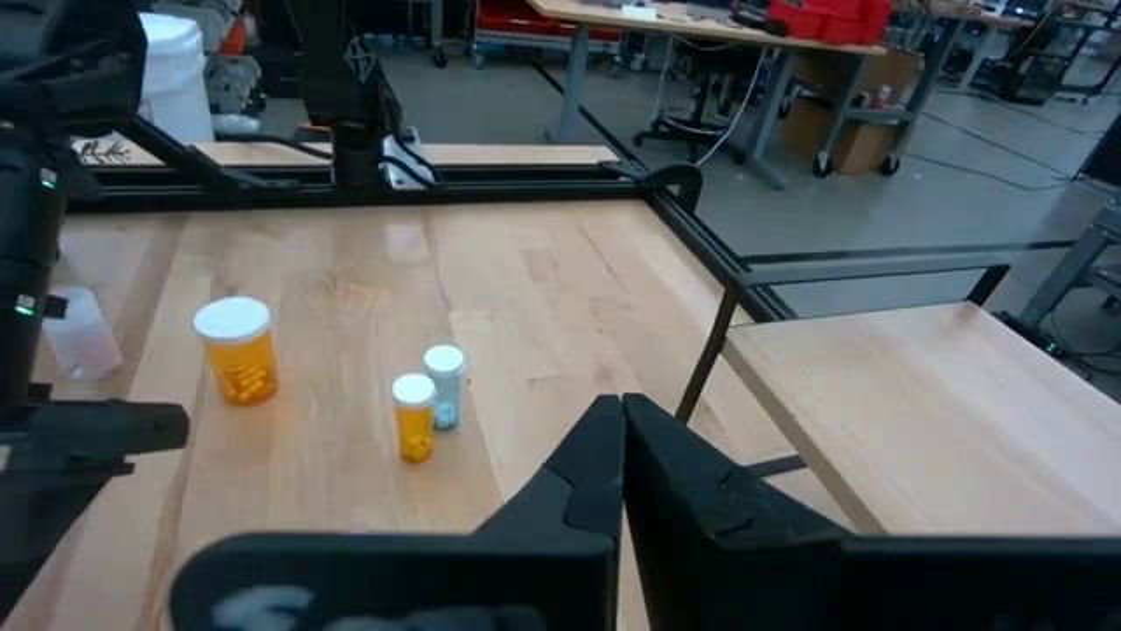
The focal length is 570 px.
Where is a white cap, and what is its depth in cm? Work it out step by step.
Pixel: (232, 321)
Opposite edges: (195, 320), (268, 320)
Size in pixels = 268 - 195 = 73 px
Real size ≈ 4.5 cm
Distance from the camera = focal length * real size / size in pixels = 570 * 4.5 / 73 = 35.1 cm
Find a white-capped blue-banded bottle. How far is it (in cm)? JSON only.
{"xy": [445, 356], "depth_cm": 38.0}
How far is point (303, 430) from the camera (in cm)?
39.0
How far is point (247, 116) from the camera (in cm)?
254.1
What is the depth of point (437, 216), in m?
0.653
